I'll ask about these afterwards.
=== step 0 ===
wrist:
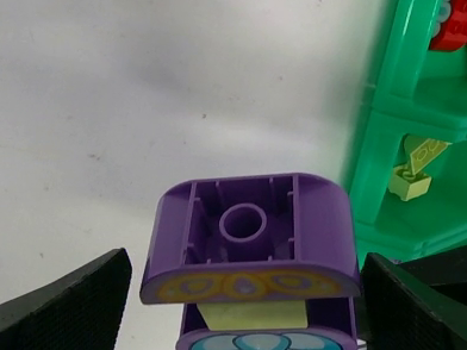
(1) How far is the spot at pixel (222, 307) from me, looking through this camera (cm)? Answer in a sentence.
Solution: The camera's distance to the spot at pixel (222, 307) comes out to 13.3 cm.
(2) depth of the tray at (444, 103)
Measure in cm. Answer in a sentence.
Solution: In this image, the depth of the tray at (444, 103) is roughly 37.0 cm.
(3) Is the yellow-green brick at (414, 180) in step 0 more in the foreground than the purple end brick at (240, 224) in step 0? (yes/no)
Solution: no
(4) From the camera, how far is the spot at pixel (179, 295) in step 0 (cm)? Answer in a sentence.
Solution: The z-distance from the camera to the spot at pixel (179, 295) in step 0 is 12.6 cm.
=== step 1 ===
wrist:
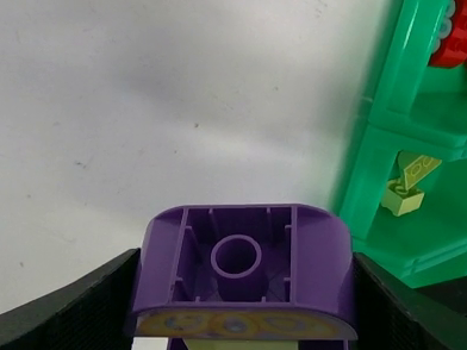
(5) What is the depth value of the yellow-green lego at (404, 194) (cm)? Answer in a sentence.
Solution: Relative to the camera, the yellow-green lego at (404, 194) sits at a depth of 44.0 cm.
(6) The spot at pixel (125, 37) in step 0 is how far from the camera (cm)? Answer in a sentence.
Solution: The camera is separated from the spot at pixel (125, 37) in step 0 by 27.1 cm.
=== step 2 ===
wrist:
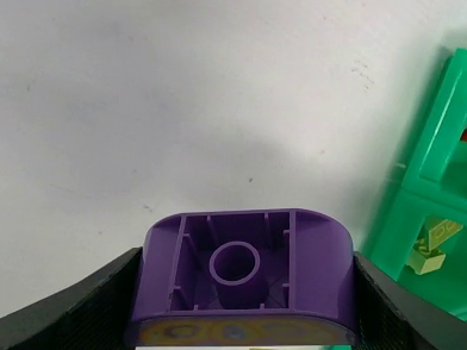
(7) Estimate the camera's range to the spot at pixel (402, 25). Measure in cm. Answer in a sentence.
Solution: In this image, the depth of the spot at pixel (402, 25) is roughly 33.9 cm.
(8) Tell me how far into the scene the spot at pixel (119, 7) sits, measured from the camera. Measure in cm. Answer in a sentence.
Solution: By my estimate, the spot at pixel (119, 7) is 24.7 cm from the camera.
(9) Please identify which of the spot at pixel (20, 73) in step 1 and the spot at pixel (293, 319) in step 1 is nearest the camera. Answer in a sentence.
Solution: Out of the spot at pixel (20, 73) in step 1 and the spot at pixel (293, 319) in step 1, closest to the camera is the spot at pixel (293, 319) in step 1.
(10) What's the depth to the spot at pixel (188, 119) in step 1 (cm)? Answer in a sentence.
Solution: The spot at pixel (188, 119) in step 1 sits 30.8 cm from the camera.
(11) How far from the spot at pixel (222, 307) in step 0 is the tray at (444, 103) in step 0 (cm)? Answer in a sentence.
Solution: In the real scene, the tray at (444, 103) in step 0 and the spot at pixel (222, 307) in step 0 are separated by 30.9 cm, point to point.
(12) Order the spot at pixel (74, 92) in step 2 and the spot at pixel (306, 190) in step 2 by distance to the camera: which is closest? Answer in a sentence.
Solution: Looking at the spot at pixel (74, 92) in step 2 and the spot at pixel (306, 190) in step 2, the camera sits closer to the spot at pixel (74, 92) in step 2.
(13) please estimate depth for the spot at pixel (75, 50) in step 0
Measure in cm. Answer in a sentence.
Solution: In camera coordinates, the spot at pixel (75, 50) in step 0 has a depth of 26.0 cm.
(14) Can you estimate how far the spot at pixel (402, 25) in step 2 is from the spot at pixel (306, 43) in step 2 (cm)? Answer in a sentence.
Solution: A string stretched from the spot at pixel (306, 43) in step 2 to the spot at pixel (402, 25) in step 2 would measure 8.4 cm.
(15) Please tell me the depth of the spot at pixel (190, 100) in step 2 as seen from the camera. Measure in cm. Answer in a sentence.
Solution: The spot at pixel (190, 100) in step 2 sits 29.0 cm from the camera.
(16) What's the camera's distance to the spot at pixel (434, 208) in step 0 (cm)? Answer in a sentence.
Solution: The camera sees the spot at pixel (434, 208) in step 0 at a depth of 45.9 cm.
